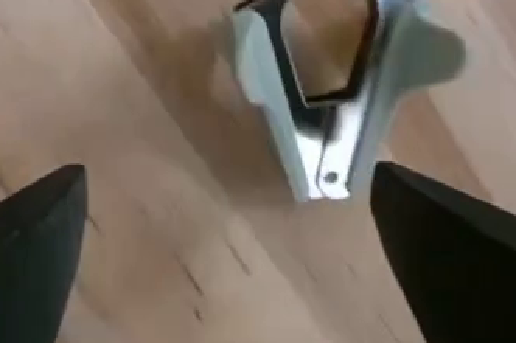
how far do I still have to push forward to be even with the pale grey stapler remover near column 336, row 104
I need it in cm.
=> 1.8
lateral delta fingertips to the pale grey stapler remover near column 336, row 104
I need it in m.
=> 0.025 right
